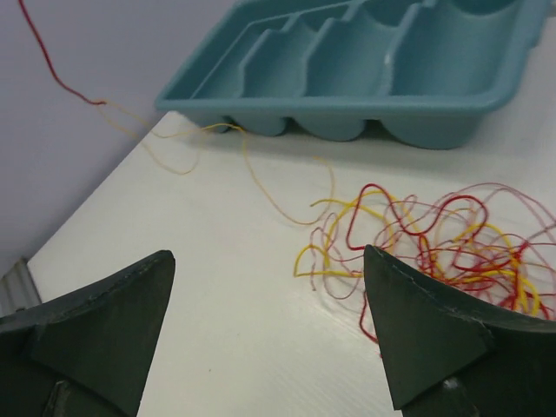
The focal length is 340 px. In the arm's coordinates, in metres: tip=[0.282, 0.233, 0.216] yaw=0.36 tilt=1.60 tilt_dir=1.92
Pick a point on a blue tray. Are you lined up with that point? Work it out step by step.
Blue tray: pixel (421, 67)
Where the gripper would land, going straight down: (373, 376)
Error right in the picture ≈ 0.134 m
Error up in the picture ≈ 0.327 m
Picture right, in the arm's axes = (cos(yaw), sin(yaw)) = (cos(0.36), sin(0.36)) = (0.936, 0.352)
Picture up, in the arm's axes = (-sin(yaw), cos(yaw)) = (-0.352, 0.936)
Move = error right * picture right + error up * picture up = 0.134 * (0.936, 0.352) + 0.327 * (-0.352, 0.936) = (0.010, 0.353) m
New position = tip + move = (0.282, 0.233) + (0.010, 0.353) = (0.292, 0.586) m
Distance to move = sqrt(0.010^2 + 0.353^2) = 0.353 m
Lined up (within 0.02 m)? 0.353 >= 0.02, so no
